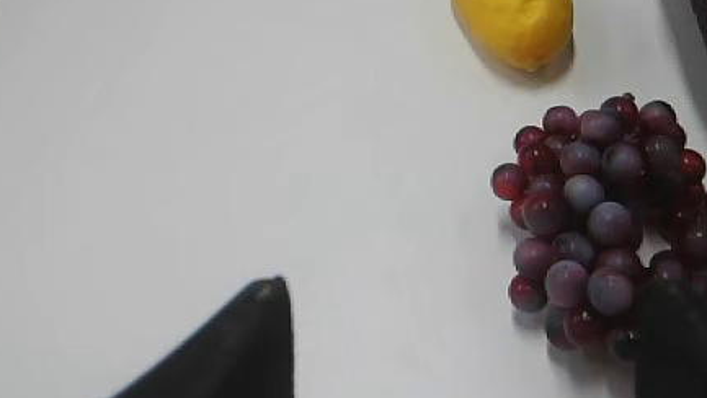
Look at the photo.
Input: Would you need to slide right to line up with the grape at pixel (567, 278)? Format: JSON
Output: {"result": true}
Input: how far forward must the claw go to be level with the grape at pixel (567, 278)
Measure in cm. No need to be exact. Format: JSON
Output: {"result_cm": 18}
